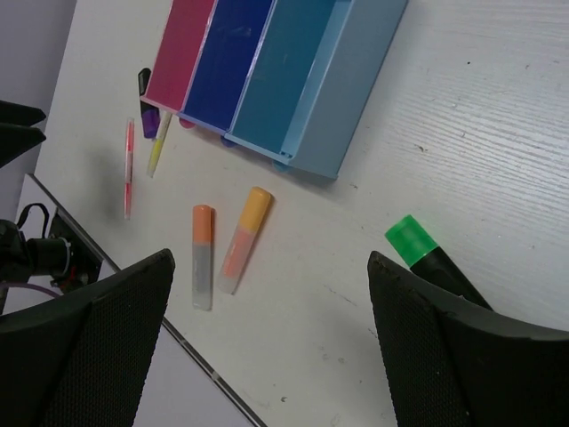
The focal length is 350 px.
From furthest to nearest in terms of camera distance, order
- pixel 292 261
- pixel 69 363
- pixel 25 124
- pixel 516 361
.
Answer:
1. pixel 25 124
2. pixel 292 261
3. pixel 69 363
4. pixel 516 361

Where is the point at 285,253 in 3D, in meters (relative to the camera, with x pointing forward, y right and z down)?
(0.342, 0.001, 0.034)

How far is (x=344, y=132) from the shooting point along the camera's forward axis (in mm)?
293

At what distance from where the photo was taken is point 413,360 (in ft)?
0.317

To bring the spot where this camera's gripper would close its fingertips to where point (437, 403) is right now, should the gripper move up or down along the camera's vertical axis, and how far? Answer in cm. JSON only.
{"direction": "down", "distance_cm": 2.7}

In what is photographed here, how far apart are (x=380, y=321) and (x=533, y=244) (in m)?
0.160

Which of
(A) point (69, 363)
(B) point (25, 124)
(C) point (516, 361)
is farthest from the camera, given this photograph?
(B) point (25, 124)

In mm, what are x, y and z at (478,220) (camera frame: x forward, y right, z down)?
(244, 137, 1)

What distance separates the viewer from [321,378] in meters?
0.309

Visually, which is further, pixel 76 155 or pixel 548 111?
pixel 76 155

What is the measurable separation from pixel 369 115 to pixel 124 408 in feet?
0.892

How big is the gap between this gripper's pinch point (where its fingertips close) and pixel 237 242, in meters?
0.214

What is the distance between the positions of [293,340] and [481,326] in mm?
276

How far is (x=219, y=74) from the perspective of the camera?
34.9cm

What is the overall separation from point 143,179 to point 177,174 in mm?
78

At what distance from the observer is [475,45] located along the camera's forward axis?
253mm

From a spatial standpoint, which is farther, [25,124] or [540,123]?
[25,124]

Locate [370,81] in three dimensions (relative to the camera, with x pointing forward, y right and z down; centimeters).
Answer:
(29.0, 7.2, -11.5)

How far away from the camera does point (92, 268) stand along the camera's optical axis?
558 mm

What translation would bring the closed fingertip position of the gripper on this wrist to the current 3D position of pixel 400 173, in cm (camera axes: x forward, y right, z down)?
(13.0, 9.9, -5.3)

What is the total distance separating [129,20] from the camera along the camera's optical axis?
551mm

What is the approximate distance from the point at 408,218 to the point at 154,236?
34.4cm

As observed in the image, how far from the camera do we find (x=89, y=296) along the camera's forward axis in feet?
0.302

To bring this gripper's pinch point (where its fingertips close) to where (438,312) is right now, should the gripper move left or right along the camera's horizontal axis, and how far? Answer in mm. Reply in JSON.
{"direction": "right", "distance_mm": 43}

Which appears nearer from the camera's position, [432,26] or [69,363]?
[69,363]

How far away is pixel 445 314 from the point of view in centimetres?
8.2

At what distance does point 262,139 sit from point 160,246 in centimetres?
23.0
